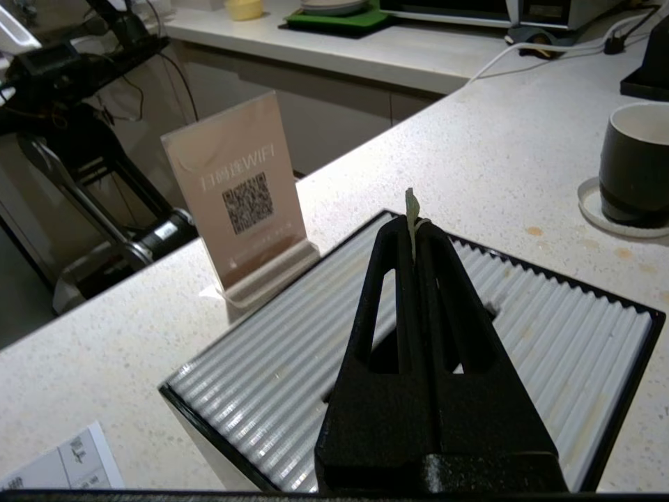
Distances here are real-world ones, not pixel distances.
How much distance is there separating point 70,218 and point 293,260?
1.402m

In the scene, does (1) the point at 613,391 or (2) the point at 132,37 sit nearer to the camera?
(1) the point at 613,391

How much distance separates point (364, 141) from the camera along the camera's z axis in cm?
111.1

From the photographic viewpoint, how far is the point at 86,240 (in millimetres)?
1620

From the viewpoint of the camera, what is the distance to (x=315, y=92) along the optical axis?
1149 millimetres

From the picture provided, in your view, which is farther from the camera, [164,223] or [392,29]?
[164,223]

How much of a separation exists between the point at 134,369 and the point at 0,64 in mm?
1079

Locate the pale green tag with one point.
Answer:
(412, 210)

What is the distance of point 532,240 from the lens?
428 millimetres

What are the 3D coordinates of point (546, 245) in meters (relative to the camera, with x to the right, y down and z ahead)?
(0.203, -0.005, 0.418)

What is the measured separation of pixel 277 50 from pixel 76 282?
37.08 inches

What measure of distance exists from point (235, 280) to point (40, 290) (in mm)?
1443

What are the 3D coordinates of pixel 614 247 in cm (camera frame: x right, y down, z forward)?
(26.3, -0.3, 40.3)

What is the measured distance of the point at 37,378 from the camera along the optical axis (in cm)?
37.8

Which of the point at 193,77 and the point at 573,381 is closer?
the point at 573,381

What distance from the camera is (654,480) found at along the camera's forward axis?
0.247m

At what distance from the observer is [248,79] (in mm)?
1339

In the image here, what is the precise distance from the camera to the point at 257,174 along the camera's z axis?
1.293 ft
